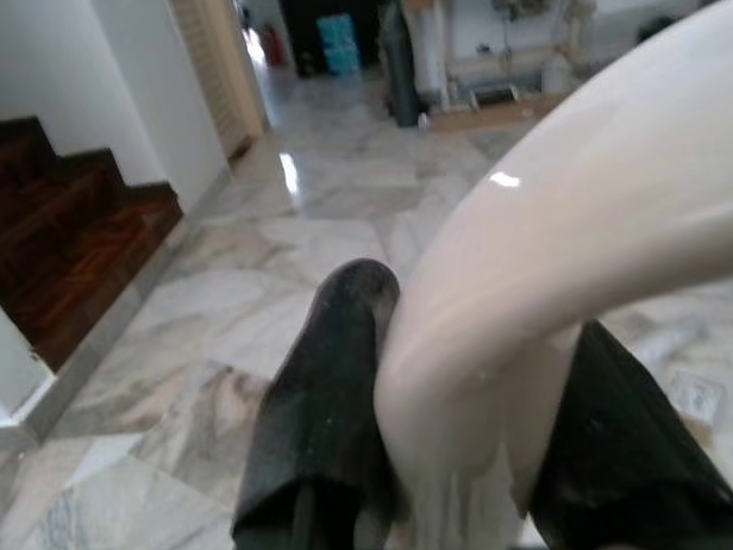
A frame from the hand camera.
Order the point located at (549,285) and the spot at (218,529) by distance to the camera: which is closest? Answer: The point located at (549,285)
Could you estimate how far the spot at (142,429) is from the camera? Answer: 45.7 inches
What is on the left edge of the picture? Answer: It is a set of dark reddish-brown wooden stairs.
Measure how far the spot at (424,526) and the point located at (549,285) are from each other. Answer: 1.5 inches
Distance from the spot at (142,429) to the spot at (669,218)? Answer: 51.2 inches
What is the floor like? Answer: The floor is shiny, with marble-like slabs in white, grey and brown.
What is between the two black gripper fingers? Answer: A glossy, curved, cream-coloured object.
